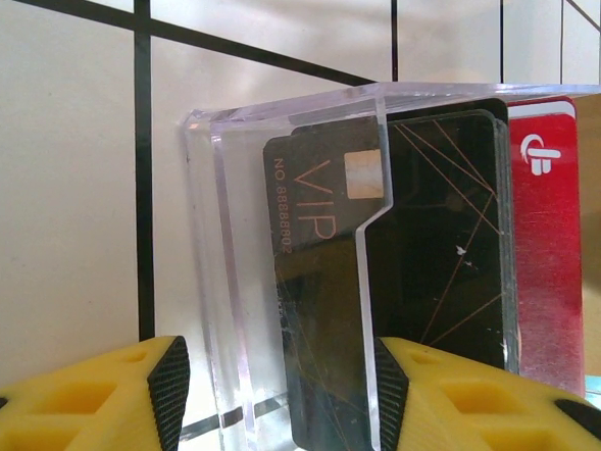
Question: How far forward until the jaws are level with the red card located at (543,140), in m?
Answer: Looking down the gripper's axis, the fingertips are behind the red card located at (543,140) by 0.028m.

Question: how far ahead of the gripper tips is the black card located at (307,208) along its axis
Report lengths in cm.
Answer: In the pointing direction, the distance still to close between the jaws and the black card located at (307,208) is 1.8cm.

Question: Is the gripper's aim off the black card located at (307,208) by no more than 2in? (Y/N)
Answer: Y

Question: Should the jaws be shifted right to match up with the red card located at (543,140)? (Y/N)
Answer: Y

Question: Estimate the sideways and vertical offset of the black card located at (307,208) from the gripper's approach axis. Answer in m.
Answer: The in-plane displacement from the gripper axis to the black card located at (307,208) amounts to 0.007m right and 0.029m up.

